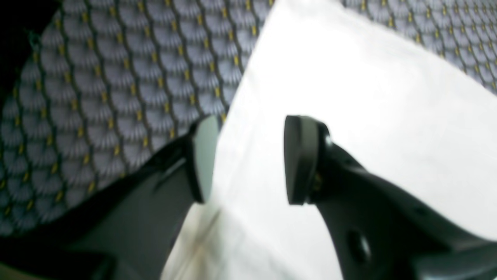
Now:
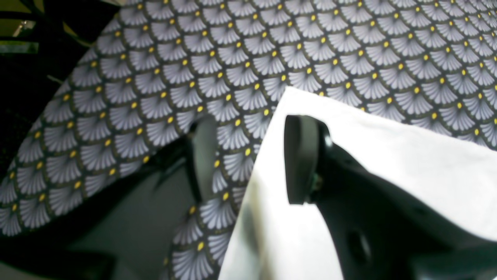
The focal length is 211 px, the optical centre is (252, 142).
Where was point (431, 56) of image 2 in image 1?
out of view
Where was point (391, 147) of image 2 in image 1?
[360, 43]
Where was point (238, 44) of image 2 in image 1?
out of view
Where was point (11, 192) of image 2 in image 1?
[59, 37]
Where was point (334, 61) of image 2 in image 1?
out of view
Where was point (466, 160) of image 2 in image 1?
[408, 59]
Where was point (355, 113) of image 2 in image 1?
[340, 14]
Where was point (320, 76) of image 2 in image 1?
out of view
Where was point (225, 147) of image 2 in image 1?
[239, 25]
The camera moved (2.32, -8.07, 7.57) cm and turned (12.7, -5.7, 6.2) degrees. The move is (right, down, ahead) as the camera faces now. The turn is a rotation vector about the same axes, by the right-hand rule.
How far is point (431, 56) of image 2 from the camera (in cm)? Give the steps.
Match in image 1: out of view, so can't triangulate
Depth by eye ≈ 21.1 cm
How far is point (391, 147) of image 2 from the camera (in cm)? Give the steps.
Match in image 1: (360, 43)
Lens distortion: small
Without the rotation = (360, 43) rotated by (-12.7, 5.7, -6.2) degrees = (369, 80)
Parallax in y = 80 − 147 = -67 px
Pixels from centre = 80 − 142 = -62 px
Depth = (focal length × move down − pixels from centre × move ahead) / parallax = (211 × (-8.07) − (-62) × 7.57) / (-67) = (-1702.77 − (-469.34)) / (-67) = -1233.43 / (-67) = 18.4 cm
